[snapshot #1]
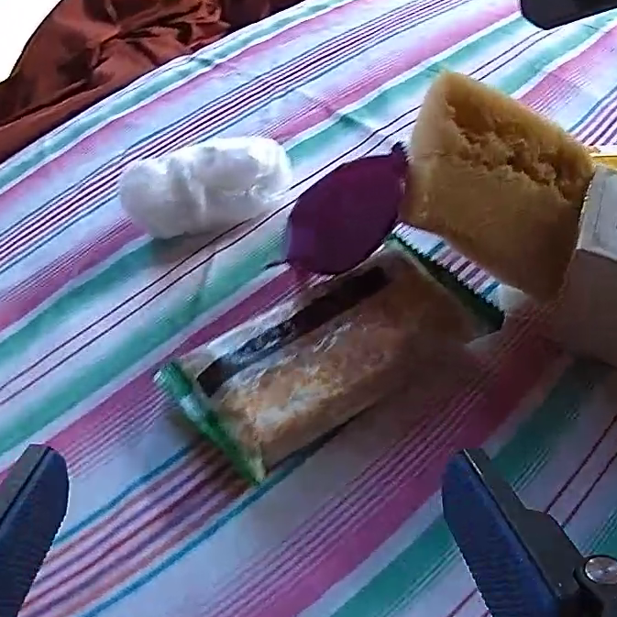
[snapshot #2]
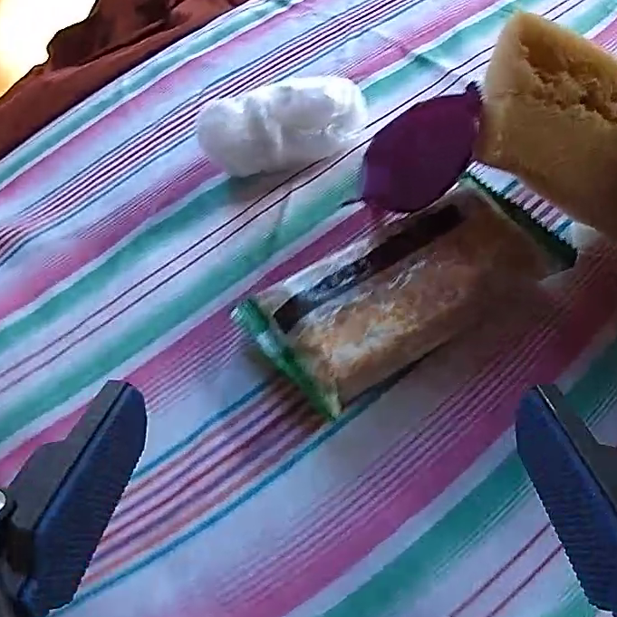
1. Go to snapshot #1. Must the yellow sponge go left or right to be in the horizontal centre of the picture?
Left
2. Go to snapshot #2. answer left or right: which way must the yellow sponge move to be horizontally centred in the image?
Left
